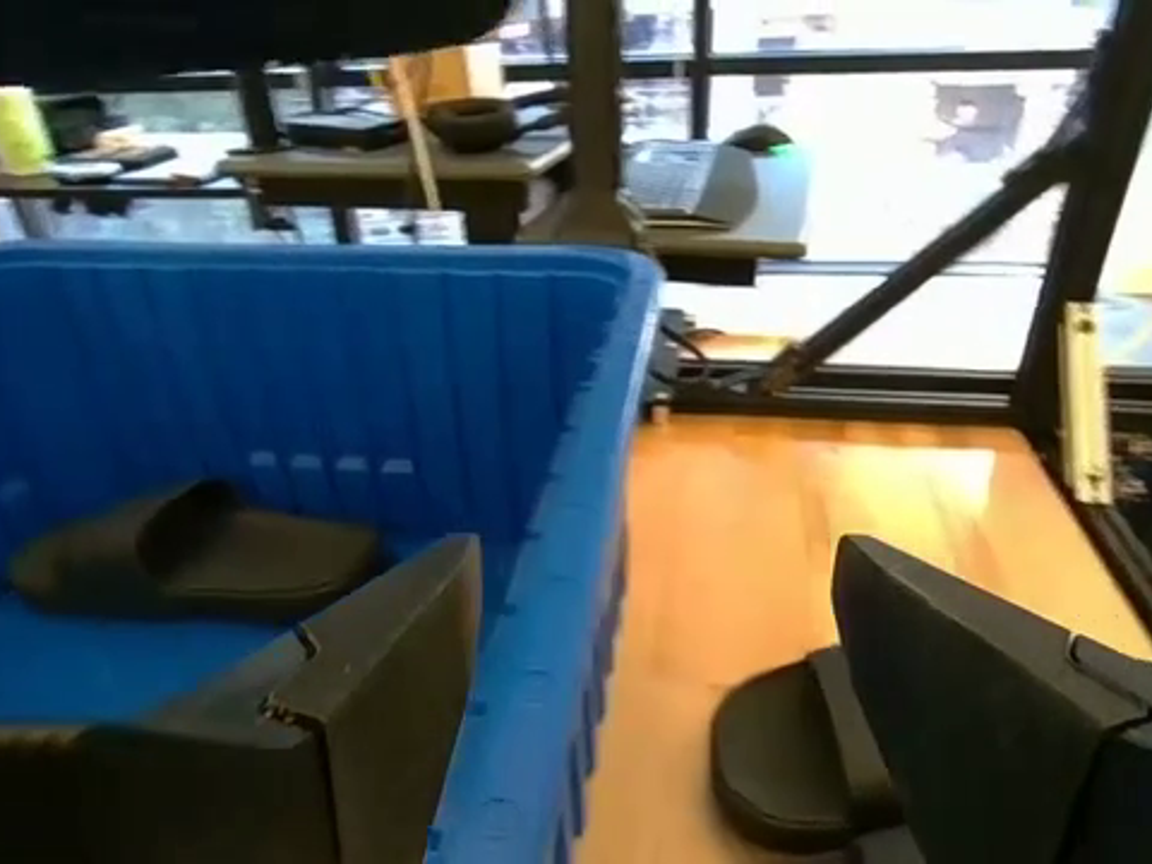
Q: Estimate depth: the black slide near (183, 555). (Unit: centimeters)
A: Depth: 40.4 centimeters.
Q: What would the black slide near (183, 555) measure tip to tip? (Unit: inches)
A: It's 7.3 inches long.
